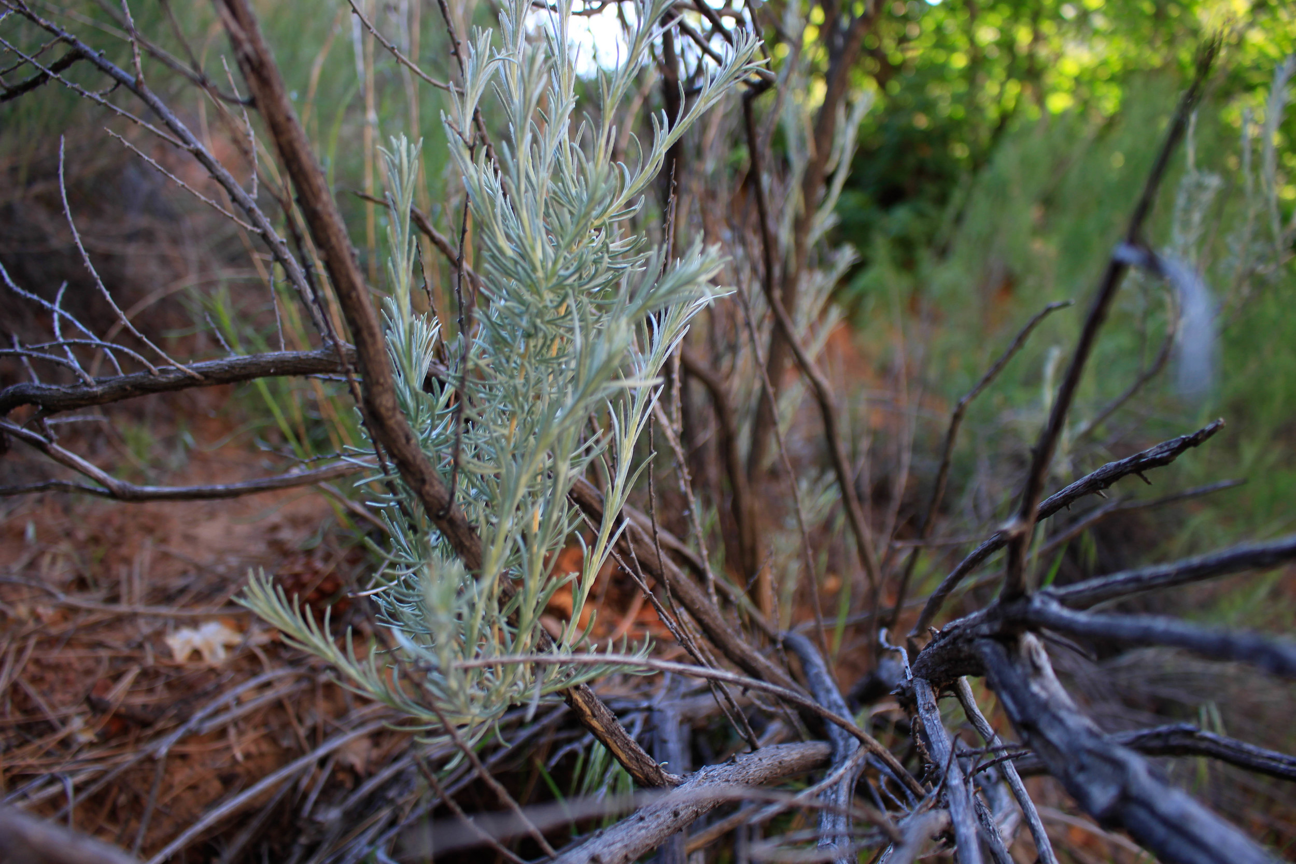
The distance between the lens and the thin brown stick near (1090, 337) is 0.351 m.
